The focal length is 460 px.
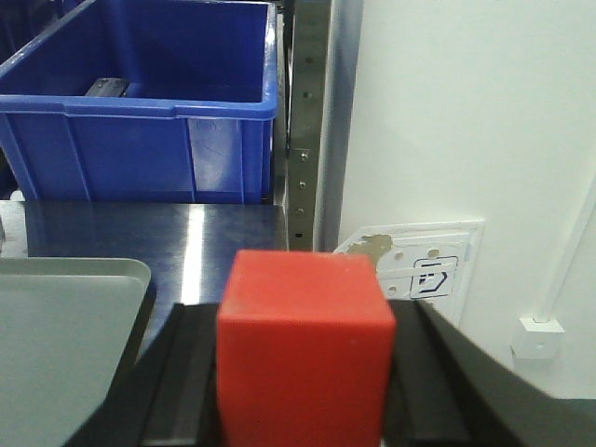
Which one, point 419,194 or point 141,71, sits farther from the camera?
point 141,71

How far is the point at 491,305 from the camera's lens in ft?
3.354

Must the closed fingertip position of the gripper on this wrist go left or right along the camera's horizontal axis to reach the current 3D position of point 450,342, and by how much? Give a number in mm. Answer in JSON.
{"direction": "right", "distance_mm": 31}

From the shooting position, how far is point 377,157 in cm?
81.8

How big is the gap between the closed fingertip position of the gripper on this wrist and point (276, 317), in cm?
3.5

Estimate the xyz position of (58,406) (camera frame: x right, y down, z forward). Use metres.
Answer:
(-0.172, 0.143, 0.334)

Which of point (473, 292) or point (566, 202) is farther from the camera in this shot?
point (473, 292)

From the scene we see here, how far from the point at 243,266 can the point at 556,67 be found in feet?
2.661

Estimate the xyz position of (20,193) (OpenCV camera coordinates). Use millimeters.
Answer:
(-377, -19, 636)

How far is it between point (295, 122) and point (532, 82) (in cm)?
39.8

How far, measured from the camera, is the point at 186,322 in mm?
106

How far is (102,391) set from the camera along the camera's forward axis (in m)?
0.346

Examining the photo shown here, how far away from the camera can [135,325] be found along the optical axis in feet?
1.282

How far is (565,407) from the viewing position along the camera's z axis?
0.074 meters

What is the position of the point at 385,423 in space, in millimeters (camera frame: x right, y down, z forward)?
(17, 43, 94)

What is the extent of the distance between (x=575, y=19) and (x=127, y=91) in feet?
2.582

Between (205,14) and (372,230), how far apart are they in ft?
1.735

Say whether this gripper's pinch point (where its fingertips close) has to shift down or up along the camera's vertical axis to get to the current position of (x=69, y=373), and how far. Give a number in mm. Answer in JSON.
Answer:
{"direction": "down", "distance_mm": 98}

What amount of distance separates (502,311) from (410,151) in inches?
18.50

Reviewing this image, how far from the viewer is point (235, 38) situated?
36.72 inches

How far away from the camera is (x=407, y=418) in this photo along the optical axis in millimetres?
81

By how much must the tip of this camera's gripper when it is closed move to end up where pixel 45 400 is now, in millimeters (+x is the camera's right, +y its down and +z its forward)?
(-183, 110, 217)

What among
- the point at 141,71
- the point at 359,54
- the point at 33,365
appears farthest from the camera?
the point at 141,71

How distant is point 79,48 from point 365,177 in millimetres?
533

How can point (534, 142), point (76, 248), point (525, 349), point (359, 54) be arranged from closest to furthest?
1. point (76, 248)
2. point (359, 54)
3. point (534, 142)
4. point (525, 349)

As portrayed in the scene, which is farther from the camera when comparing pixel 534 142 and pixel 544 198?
pixel 544 198

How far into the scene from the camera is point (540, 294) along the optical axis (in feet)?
3.321
